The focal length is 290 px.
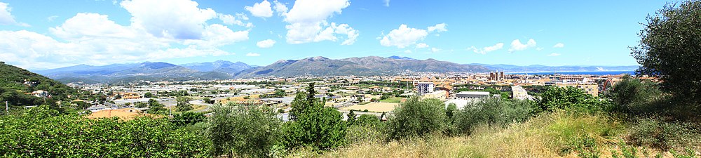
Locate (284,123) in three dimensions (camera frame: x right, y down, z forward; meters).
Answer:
(-3.58, 2.43, 15.50)

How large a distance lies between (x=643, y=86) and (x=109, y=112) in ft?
155

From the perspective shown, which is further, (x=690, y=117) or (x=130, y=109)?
(x=130, y=109)

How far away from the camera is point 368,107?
184 ft

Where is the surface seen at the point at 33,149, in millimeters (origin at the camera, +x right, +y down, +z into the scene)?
(-6831, 1513, 6184)

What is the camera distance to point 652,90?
10.5m

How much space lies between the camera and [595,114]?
21.1ft

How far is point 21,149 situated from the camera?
6.09m

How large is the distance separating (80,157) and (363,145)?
608cm

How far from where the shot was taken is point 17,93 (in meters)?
38.9

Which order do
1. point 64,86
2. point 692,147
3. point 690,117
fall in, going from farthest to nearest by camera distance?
point 64,86
point 690,117
point 692,147

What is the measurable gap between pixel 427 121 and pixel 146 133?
10.7 meters

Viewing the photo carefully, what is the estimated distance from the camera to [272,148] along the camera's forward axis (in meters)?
12.2

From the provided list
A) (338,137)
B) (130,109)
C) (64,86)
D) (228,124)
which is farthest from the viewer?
(64,86)

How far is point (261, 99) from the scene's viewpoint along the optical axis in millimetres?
71188

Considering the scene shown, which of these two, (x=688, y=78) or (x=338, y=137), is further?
(x=338, y=137)

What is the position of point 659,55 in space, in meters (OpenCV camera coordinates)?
(6.28, -0.48, 5.82)

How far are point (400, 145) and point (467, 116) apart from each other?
11985 millimetres

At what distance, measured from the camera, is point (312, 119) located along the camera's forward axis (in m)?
14.6

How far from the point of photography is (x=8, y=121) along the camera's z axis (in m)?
8.09

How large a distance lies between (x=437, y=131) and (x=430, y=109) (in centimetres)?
143

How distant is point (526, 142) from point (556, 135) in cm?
74

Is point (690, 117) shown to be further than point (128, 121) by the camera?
No
